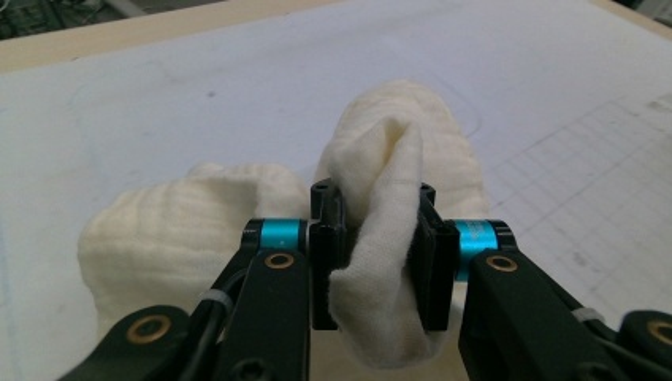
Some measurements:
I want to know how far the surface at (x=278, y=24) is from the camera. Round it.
35 centimetres.
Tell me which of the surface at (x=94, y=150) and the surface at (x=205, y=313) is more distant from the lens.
The surface at (x=94, y=150).
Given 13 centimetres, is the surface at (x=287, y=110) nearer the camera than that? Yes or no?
No.
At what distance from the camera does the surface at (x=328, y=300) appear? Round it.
8 centimetres.
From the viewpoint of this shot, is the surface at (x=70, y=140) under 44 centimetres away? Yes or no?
Yes.
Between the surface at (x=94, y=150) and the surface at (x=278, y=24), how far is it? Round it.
21 centimetres.
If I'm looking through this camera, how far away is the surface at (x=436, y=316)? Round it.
8 centimetres.
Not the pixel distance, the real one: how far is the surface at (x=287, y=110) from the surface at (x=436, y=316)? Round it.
22 centimetres.
